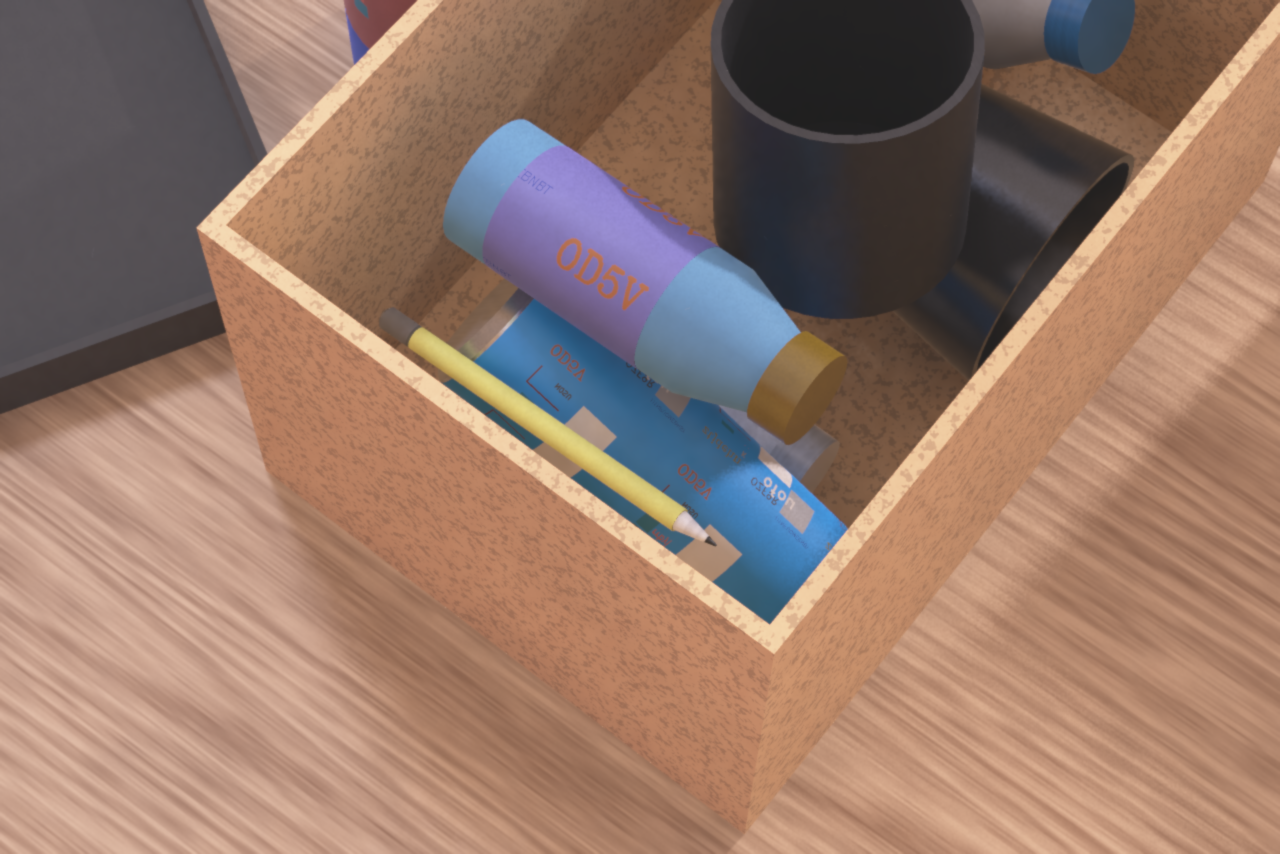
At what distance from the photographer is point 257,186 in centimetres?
76.8

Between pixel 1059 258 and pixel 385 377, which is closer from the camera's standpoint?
pixel 385 377

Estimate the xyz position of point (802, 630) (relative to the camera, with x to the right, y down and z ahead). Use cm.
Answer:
(4.3, 5.4, 72.7)

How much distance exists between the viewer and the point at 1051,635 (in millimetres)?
896

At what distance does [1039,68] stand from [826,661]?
0.284m

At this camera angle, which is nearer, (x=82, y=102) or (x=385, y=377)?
(x=385, y=377)

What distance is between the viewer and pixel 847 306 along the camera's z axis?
829mm

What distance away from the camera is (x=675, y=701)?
31.73 inches

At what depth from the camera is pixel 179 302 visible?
3.080 feet

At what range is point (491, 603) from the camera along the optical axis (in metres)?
0.857

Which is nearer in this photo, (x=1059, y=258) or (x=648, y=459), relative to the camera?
(x=648, y=459)

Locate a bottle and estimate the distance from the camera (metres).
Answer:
(638,281), 0.775 metres

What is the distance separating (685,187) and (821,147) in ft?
0.628

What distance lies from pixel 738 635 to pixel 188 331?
0.935 ft

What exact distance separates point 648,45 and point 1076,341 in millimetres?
215

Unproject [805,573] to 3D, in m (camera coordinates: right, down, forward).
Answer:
(0.050, 0.044, 0.838)

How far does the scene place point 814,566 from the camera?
33.06 inches

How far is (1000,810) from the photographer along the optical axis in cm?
87.2
